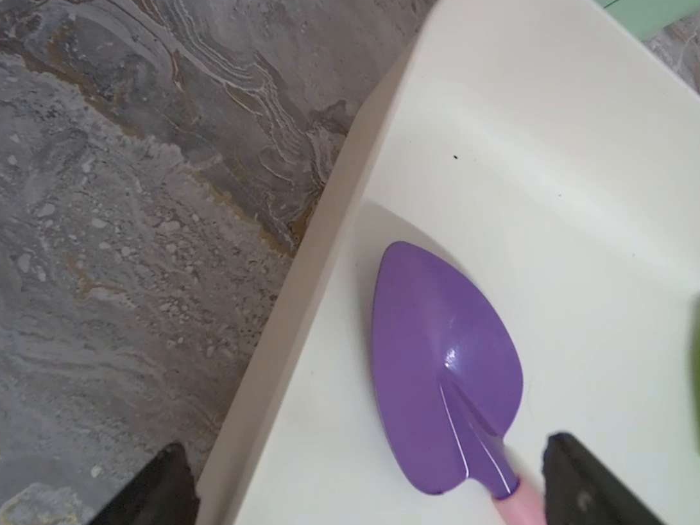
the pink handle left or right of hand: right
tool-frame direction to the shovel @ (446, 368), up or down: down
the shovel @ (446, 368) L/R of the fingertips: right
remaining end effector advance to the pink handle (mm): 49
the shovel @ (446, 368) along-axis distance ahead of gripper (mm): 70
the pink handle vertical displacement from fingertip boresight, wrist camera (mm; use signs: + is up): -104
